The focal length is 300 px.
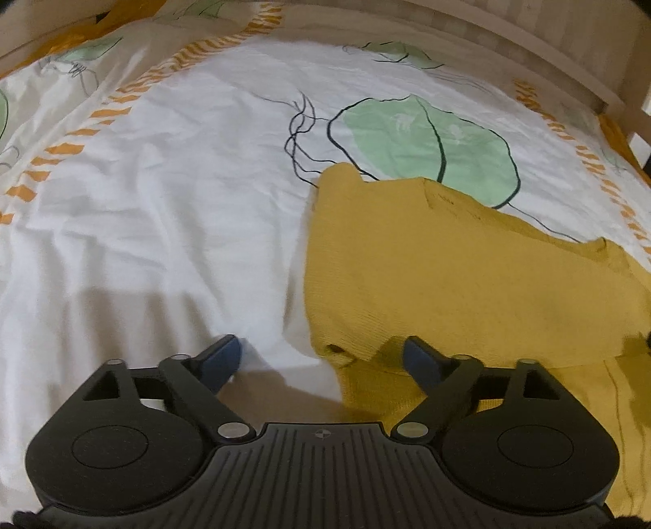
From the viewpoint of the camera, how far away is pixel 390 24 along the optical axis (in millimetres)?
721

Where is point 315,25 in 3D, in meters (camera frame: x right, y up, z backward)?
(-0.022, 0.764, -0.712)

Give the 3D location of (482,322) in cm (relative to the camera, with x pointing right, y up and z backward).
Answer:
(9.7, -3.1, -16.5)

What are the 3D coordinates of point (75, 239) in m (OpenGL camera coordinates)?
(-0.174, 0.023, -0.160)

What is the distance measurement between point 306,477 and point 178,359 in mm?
70

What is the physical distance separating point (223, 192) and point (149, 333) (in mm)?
117

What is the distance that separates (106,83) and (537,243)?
0.650 meters

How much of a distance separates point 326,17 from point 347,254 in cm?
95.7

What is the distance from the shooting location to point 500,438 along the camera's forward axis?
55 mm

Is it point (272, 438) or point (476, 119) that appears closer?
point (272, 438)

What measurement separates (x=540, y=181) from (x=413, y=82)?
316 millimetres

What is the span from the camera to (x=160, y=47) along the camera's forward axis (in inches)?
16.75

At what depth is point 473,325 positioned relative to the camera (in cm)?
16.3

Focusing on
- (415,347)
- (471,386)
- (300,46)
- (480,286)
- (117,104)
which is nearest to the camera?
(471,386)

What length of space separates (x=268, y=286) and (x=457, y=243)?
13.9 cm

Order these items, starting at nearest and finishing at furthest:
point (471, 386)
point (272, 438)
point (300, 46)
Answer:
point (272, 438) → point (471, 386) → point (300, 46)

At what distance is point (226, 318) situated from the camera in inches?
5.85

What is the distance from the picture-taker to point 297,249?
0.186 meters

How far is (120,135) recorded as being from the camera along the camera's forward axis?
25.4 cm

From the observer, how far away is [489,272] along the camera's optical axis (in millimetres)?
193

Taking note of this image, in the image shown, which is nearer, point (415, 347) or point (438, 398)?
point (438, 398)

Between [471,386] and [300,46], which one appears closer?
[471,386]

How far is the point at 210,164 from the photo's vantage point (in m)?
0.229
